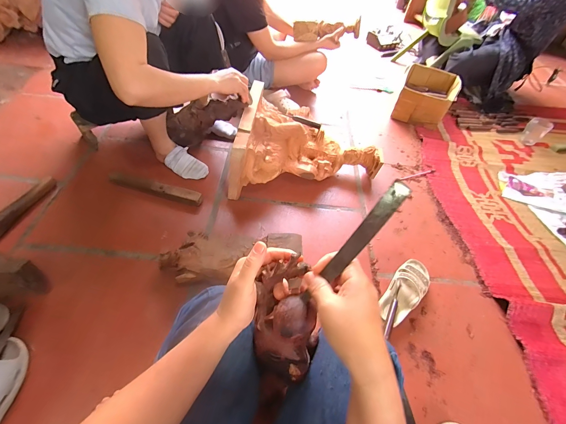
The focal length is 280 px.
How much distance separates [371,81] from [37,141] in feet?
5.207

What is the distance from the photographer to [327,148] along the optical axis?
101.1cm

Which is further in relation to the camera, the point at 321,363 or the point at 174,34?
the point at 174,34

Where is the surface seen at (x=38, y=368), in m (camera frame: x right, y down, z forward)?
(-0.537, 0.343, 0.606)

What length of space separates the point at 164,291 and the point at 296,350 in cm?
50.4

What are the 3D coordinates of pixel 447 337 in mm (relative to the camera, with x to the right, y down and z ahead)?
(431, 328, 723)

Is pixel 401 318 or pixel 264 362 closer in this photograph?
pixel 264 362

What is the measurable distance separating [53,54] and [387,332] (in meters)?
1.185

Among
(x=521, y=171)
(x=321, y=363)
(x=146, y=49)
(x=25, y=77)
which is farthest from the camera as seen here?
(x=25, y=77)

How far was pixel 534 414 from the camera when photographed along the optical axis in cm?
62.4

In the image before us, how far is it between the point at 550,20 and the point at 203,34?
1.574m

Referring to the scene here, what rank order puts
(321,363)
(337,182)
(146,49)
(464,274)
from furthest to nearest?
(337,182) → (464,274) → (146,49) → (321,363)

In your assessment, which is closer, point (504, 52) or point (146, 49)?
point (146, 49)

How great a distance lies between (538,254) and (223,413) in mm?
1068

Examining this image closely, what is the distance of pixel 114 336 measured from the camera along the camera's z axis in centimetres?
67.2

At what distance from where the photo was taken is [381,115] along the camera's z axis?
53.20 inches

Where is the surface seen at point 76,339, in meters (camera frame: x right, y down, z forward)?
(-0.489, 0.301, 0.654)

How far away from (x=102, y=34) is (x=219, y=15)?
0.729m

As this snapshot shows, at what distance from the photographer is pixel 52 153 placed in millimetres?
1070

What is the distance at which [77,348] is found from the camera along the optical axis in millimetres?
645

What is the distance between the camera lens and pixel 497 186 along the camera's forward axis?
43.18 inches

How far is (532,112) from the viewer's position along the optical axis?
1.522 meters

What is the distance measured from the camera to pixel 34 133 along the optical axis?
107.2 centimetres
